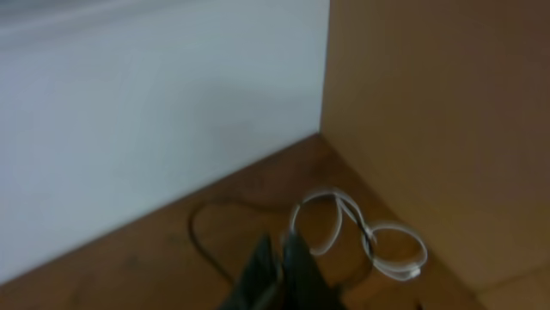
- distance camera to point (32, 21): 28 centimeters
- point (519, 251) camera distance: 34 centimeters
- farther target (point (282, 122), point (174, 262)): Point (282, 122)
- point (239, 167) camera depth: 60 centimeters
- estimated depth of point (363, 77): 45 centimeters
